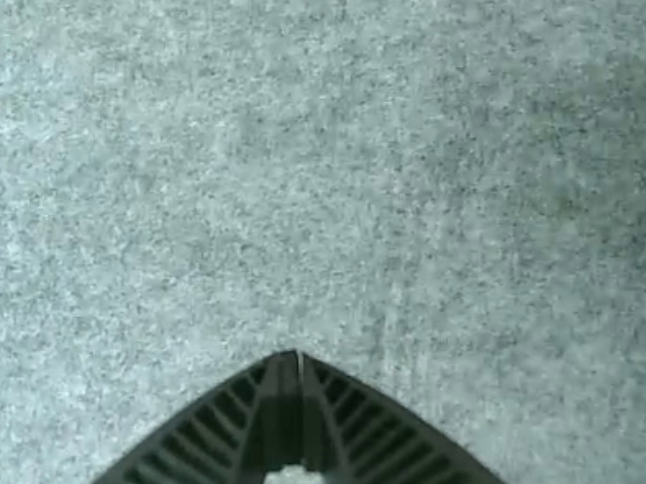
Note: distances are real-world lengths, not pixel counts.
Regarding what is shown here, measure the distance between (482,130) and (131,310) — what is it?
136 millimetres

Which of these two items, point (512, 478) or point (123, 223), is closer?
point (512, 478)

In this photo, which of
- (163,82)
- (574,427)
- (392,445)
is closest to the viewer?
(392,445)

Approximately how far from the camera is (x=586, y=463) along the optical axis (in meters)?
0.23

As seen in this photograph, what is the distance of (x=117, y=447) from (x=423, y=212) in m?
0.14

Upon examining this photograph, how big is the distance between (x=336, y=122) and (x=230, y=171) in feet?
0.13

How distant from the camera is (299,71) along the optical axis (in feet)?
0.84

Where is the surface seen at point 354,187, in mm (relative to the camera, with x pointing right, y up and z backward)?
(11, 18, -250)

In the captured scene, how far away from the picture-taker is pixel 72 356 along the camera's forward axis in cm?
26.7

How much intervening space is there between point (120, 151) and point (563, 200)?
0.501 feet

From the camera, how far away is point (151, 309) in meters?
0.26

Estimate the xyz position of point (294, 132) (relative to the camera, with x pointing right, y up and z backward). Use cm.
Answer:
(-1.0, 3.8, -25.4)

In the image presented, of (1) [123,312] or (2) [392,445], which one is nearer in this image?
(2) [392,445]

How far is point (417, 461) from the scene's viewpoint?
10.0 centimetres

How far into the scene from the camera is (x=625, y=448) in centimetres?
23.4

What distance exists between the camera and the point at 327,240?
252 millimetres

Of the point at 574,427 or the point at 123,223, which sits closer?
the point at 574,427

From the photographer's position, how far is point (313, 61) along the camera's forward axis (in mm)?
254

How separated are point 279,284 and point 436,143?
7.1 cm

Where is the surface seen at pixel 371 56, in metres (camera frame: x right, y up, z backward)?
(0.016, 0.062, -0.250)

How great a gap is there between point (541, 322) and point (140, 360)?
0.14 meters

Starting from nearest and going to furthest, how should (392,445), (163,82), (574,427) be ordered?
(392,445) → (574,427) → (163,82)

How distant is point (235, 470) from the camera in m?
0.10
